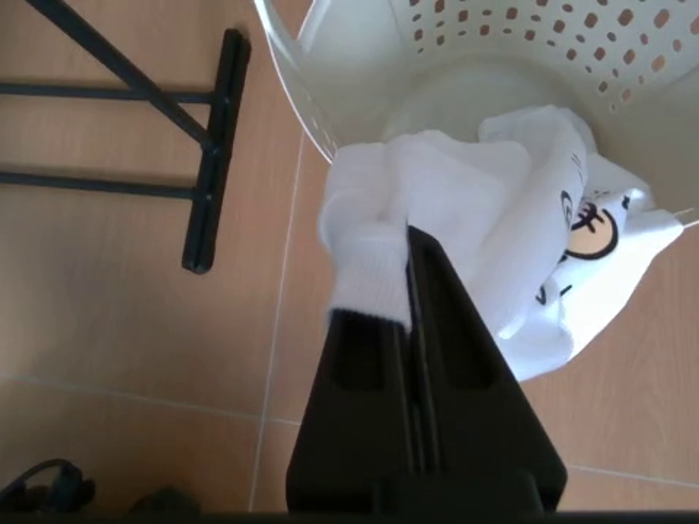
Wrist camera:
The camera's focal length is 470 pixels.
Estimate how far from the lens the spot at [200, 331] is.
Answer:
Roughly 76 cm.
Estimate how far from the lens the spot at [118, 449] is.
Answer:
Roughly 75 cm.
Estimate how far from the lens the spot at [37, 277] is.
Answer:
Roughly 83 cm.
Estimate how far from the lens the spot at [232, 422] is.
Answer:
Roughly 73 cm.
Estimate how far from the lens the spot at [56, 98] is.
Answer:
Roughly 88 cm.
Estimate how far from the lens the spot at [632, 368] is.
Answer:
Roughly 65 cm.
